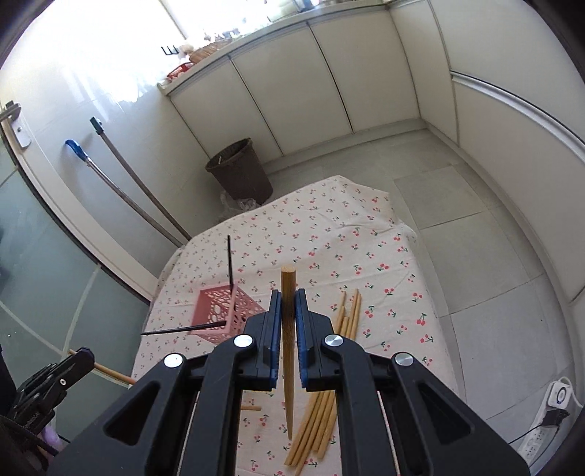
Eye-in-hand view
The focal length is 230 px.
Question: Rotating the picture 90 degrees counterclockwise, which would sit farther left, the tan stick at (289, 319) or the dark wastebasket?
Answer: The dark wastebasket.

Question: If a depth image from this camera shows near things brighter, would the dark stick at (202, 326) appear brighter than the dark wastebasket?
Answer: Yes.

